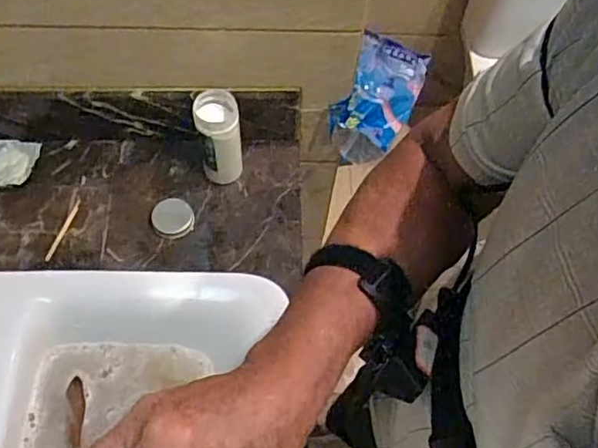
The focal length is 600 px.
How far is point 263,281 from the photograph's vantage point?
70.5 centimetres

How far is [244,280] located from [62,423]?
263mm

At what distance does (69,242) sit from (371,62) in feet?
1.765

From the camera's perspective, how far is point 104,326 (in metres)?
0.708

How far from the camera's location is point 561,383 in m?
0.284

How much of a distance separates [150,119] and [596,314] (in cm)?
73.1

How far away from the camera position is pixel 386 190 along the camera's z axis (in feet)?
1.417

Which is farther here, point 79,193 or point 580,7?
point 79,193

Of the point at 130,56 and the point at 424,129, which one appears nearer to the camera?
the point at 424,129

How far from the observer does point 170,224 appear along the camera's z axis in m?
0.846

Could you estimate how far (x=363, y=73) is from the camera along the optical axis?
93.7cm

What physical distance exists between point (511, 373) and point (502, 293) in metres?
0.043

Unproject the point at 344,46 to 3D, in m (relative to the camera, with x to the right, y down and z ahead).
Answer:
(0.059, -0.230, 0.775)

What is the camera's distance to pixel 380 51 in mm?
990

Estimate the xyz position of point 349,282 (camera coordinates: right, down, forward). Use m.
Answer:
(0.033, 0.038, 0.384)

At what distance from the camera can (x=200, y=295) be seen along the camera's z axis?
0.713 m

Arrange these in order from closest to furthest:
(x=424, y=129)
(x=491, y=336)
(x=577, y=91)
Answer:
(x=577, y=91)
(x=491, y=336)
(x=424, y=129)

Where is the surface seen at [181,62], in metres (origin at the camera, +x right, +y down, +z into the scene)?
(-0.154, -0.213, 0.786)

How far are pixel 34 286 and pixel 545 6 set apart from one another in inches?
42.92

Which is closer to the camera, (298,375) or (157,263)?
(298,375)

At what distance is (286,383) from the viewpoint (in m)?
0.331

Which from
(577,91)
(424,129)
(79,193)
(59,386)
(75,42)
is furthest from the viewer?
(79,193)

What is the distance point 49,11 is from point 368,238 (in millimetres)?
529
